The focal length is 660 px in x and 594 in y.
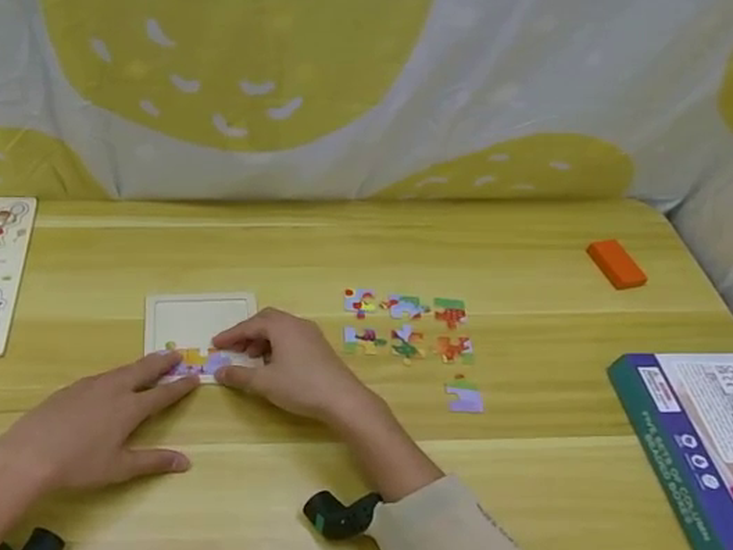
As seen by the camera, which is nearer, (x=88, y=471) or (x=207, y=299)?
(x=88, y=471)

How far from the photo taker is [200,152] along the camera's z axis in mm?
654

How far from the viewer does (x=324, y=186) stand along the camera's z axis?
2.372 feet

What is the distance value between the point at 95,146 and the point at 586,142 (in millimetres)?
507

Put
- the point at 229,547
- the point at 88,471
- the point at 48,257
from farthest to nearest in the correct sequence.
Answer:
the point at 48,257, the point at 229,547, the point at 88,471

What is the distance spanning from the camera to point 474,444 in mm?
624

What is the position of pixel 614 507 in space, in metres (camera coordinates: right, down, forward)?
(0.195, 0.209, 0.598)

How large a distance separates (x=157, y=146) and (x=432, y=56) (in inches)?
11.13

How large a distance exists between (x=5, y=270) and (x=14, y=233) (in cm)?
5.5

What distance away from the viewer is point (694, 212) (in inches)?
32.64

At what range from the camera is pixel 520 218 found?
78.7 cm

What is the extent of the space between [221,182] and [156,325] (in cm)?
19.5

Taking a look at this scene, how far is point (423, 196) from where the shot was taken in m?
0.779

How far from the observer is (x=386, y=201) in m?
0.771

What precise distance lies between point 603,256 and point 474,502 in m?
0.379

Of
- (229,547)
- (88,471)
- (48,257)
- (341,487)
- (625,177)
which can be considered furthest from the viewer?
(625,177)

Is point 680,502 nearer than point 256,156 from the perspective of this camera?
Yes

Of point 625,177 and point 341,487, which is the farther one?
point 625,177

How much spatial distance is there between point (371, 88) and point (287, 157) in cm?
11.8

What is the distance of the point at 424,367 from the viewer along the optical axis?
0.638m

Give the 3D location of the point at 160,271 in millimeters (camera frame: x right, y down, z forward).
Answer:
(-207, -4, 643)

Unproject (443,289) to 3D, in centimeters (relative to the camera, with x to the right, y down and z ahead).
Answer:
(7.6, 1.6, 70.5)

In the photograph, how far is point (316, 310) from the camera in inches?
25.91
